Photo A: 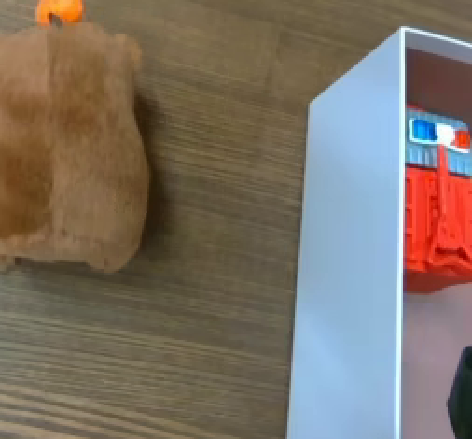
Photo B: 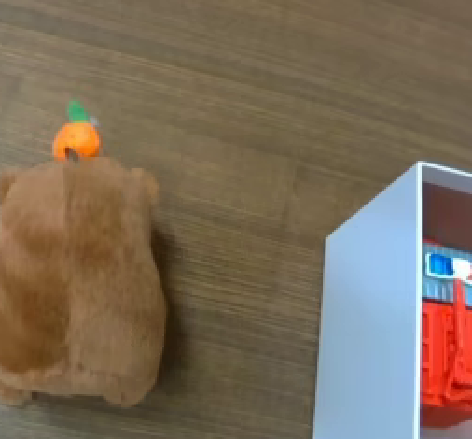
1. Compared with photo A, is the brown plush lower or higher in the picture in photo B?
lower
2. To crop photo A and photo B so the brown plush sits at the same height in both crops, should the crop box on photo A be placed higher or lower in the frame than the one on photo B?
higher
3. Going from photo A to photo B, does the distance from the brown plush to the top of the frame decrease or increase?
increase
